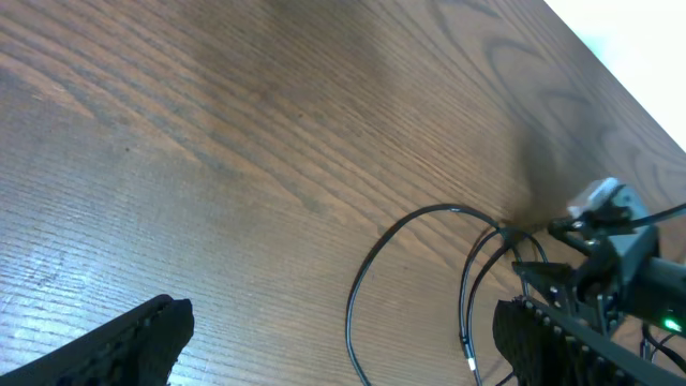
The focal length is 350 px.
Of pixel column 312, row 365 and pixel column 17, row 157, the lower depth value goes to pixel column 17, row 157.
